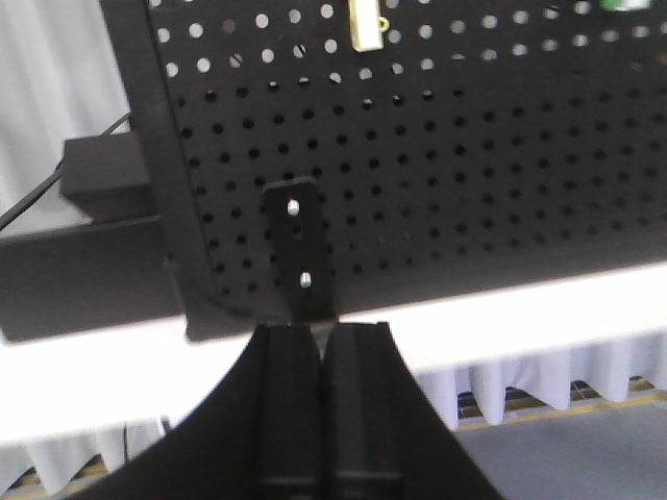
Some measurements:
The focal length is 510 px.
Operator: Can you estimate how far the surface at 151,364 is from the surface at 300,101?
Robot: 18 centimeters
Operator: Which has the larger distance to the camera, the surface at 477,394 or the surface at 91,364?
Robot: the surface at 477,394
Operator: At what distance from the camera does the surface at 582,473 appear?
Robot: 113 centimeters
